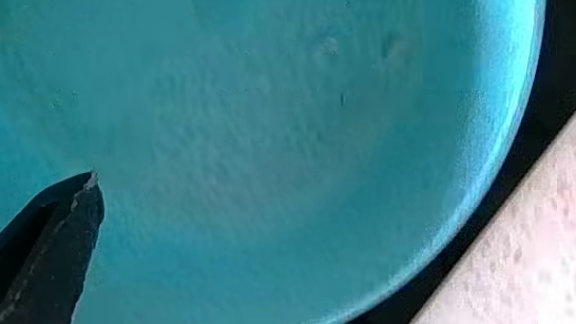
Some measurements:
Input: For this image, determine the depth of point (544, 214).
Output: Approximately 181 millimetres
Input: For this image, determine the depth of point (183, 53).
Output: Approximately 166 millimetres
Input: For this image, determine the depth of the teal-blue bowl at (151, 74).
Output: Approximately 167 millimetres
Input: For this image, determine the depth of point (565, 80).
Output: Approximately 171 millimetres
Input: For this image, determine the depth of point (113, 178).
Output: Approximately 173 millimetres
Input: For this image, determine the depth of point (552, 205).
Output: Approximately 181 millimetres
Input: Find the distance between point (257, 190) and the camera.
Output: Approximately 174 millimetres
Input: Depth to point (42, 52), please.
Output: Approximately 164 millimetres
